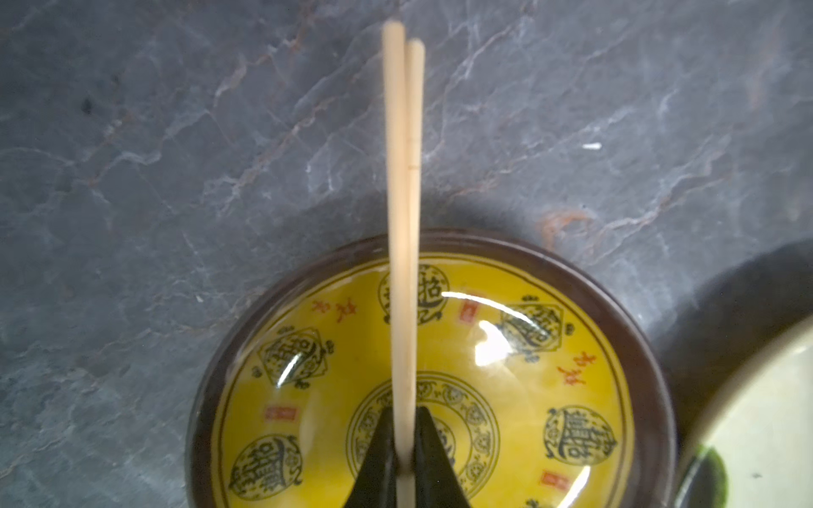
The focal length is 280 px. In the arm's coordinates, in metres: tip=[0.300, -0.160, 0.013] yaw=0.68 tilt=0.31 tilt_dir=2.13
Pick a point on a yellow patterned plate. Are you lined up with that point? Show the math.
Yellow patterned plate: pixel (505, 396)
Where the gripper would land: (404, 418)
Error right in the image: about 0.036 m
Error up in the image: about 0.004 m
Image right, in the arm's axes = (cos(yaw), sin(yaw)) = (cos(0.68), sin(0.68)) = (0.778, 0.629)
Image up, in the arm's axes = (-sin(yaw), cos(yaw)) = (-0.629, 0.778)
Move = error right * image right + error up * image up = 0.036 * (0.778, 0.629) + 0.004 * (-0.629, 0.778) = (0.025, 0.026) m
Target = tip + move = (0.300, -0.160) + (0.025, 0.026) = (0.325, -0.134) m
Distance to move = sqrt(0.025^2 + 0.026^2) = 0.036 m
Lined up (within 0.02 m)? 0.036 >= 0.02, so no
